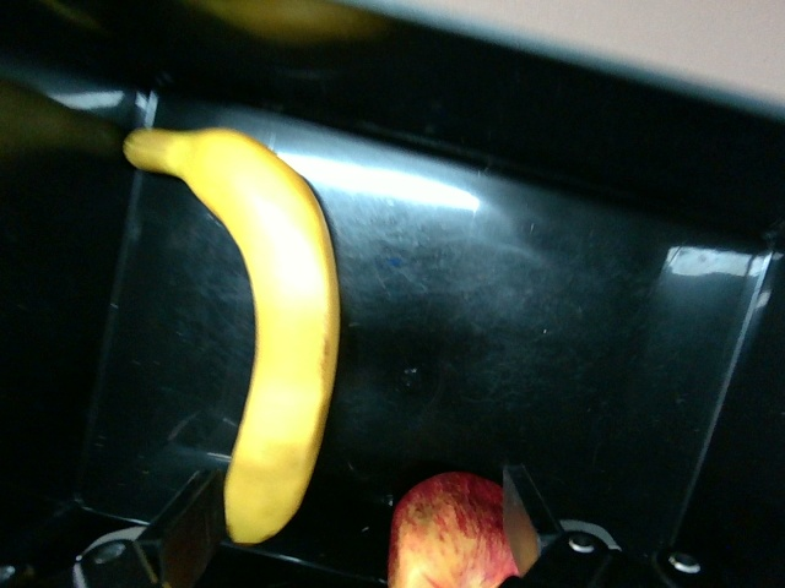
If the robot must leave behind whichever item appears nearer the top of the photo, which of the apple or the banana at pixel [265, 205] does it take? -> the apple
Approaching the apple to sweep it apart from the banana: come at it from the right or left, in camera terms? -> left
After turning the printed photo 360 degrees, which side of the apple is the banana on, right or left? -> left
